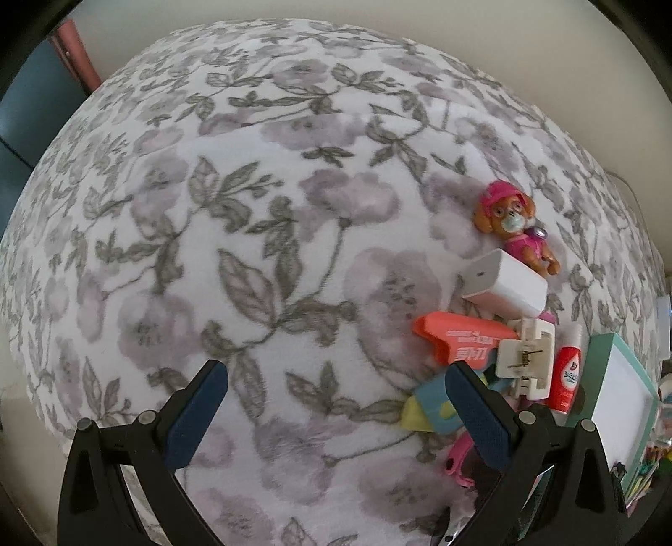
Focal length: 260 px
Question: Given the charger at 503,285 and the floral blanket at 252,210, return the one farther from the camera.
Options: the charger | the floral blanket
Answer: the floral blanket

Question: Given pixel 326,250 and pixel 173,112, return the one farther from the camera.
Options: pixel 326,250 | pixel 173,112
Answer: pixel 173,112

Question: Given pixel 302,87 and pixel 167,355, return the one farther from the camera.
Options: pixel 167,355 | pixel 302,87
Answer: pixel 302,87

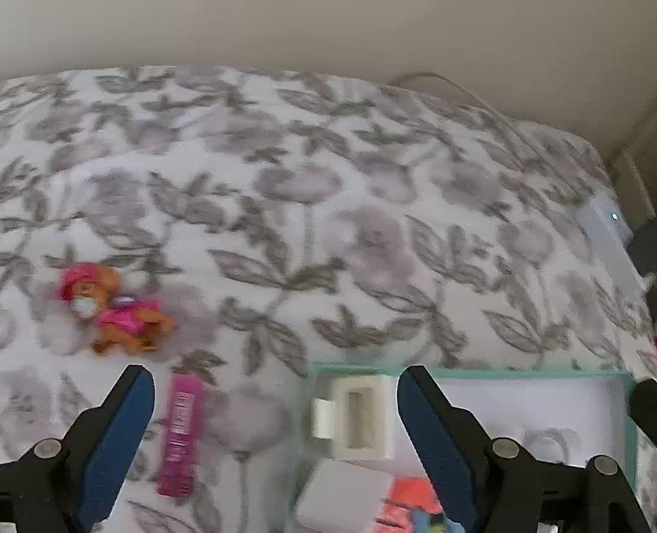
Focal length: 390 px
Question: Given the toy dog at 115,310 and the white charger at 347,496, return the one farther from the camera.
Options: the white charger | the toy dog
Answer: the toy dog

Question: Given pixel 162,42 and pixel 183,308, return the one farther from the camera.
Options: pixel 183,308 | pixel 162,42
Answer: pixel 162,42

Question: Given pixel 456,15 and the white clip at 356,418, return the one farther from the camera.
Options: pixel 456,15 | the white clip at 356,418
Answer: pixel 456,15

